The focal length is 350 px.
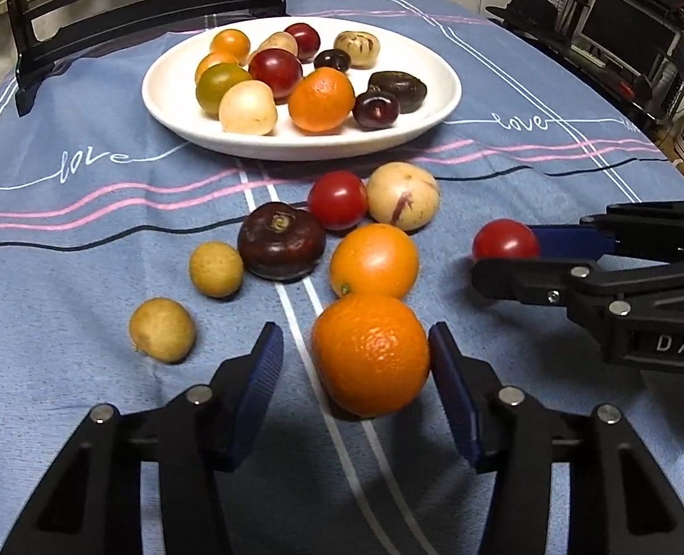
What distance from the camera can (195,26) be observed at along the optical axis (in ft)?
1.12

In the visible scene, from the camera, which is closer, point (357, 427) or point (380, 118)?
point (357, 427)

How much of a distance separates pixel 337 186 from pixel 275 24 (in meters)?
0.26

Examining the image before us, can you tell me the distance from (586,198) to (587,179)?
3.2cm

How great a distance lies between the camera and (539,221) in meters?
0.20

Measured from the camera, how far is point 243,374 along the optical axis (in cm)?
9.1

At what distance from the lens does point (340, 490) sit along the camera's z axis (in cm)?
11.4

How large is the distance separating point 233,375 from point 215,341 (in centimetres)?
5.7

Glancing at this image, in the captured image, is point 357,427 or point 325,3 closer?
point 357,427

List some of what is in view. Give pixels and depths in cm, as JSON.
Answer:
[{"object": "pale melon-like fruit", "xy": [402, 196], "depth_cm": 16.7}, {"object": "dark purple fruit", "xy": [281, 241], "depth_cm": 15.0}, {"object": "black chair", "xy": [146, 13], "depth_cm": 28.0}, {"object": "tomato", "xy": [504, 239], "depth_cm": 13.6}, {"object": "rough-skinned orange", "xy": [370, 353], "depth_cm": 10.5}, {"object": "white plate", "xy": [298, 148], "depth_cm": 17.2}]

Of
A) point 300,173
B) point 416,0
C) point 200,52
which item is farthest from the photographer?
point 416,0

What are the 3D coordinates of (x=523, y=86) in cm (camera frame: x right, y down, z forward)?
(21.0, -21.5, 31.3)

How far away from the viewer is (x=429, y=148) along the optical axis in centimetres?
23.2

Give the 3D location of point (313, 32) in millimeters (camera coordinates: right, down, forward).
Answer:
(-28, -224, 259)

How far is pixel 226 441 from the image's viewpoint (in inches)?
2.68

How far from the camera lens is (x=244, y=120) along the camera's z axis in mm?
184

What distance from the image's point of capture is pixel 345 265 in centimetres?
13.9

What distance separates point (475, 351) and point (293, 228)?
0.10 m
